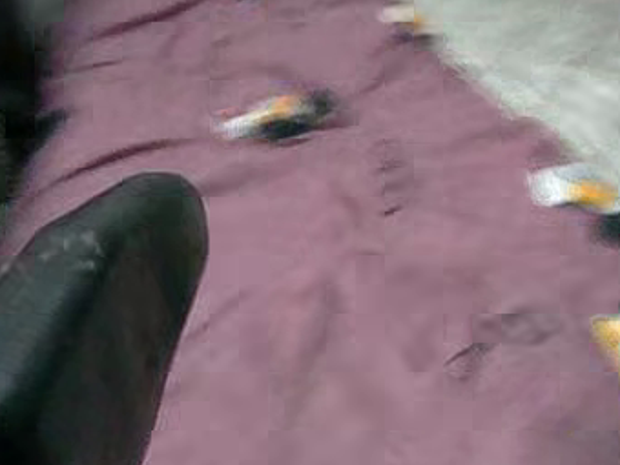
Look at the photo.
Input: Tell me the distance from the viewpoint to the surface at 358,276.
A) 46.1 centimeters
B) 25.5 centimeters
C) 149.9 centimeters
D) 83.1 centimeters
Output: A)
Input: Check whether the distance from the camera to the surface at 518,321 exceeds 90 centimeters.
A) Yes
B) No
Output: B)
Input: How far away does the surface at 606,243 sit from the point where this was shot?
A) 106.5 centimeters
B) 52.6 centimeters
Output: B)
